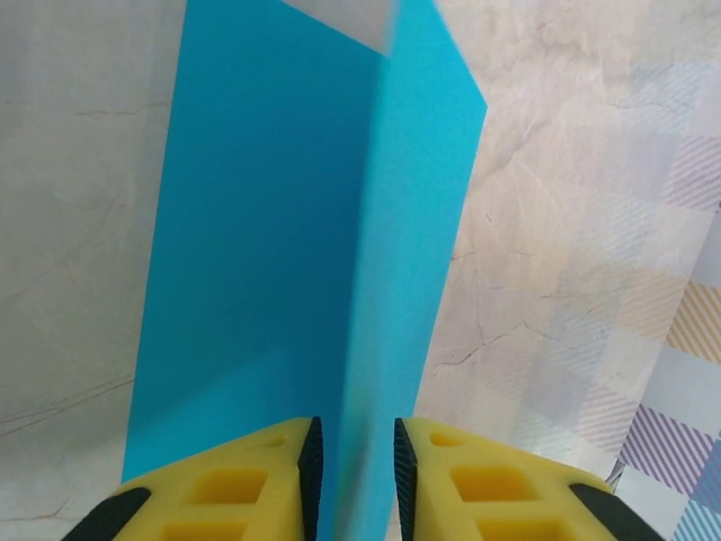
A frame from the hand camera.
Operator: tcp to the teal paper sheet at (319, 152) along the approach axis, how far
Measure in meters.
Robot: 0.037
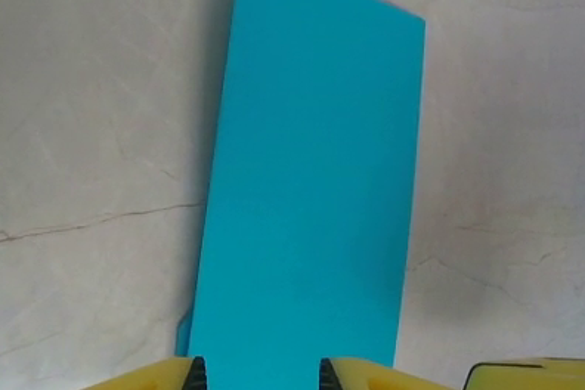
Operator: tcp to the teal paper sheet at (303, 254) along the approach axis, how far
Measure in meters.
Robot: 0.092
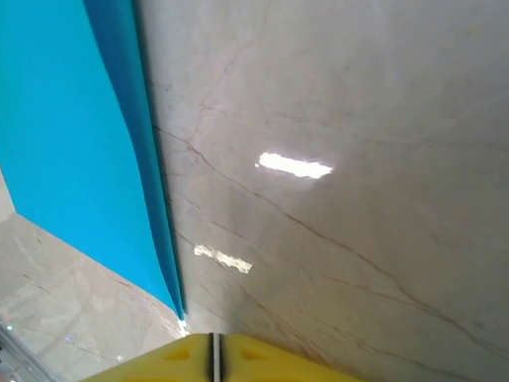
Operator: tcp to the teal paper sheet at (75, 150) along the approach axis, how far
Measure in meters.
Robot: 0.032
